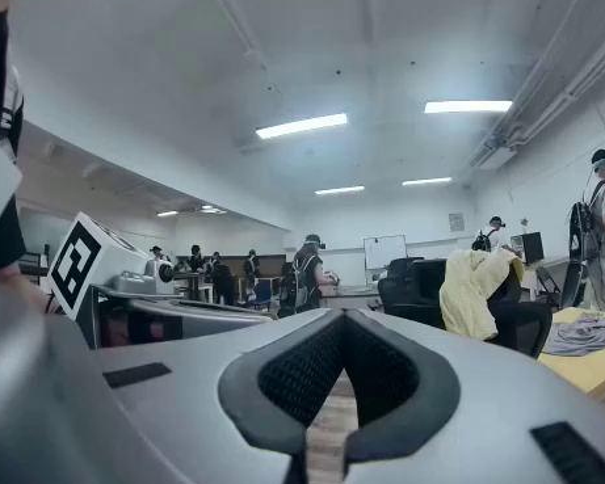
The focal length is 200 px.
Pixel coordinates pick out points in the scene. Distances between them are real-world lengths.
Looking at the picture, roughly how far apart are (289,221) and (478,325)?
6058mm

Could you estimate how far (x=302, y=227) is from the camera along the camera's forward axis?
242.92 inches

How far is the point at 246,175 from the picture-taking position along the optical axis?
14.819ft

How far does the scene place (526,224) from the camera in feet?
6.799

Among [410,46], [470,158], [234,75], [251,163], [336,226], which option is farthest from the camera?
[336,226]

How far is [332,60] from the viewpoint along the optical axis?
2.073m

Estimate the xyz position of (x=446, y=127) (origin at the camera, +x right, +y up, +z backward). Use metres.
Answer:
(2.827, 2.275, -2.886)

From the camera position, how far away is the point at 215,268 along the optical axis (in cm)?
363.4

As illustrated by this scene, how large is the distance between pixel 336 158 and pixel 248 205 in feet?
7.873

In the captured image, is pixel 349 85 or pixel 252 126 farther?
pixel 252 126

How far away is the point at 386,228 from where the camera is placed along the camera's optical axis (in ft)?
17.540

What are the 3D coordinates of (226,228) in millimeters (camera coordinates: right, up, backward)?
(-2406, 379, -6284)

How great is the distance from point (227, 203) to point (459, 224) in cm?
617.5

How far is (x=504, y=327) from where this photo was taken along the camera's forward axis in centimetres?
37.1

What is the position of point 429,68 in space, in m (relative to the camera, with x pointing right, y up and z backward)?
(1.742, 2.516, -1.835)

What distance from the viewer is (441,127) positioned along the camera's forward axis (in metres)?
2.927

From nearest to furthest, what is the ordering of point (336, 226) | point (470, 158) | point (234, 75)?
point (234, 75), point (470, 158), point (336, 226)

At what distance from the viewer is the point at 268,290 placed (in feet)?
14.096

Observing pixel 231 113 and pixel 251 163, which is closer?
pixel 231 113

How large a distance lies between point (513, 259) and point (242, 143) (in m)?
4.758

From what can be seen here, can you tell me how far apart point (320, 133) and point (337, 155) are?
34.57 inches

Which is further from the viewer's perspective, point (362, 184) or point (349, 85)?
point (362, 184)

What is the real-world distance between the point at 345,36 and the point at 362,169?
3541mm
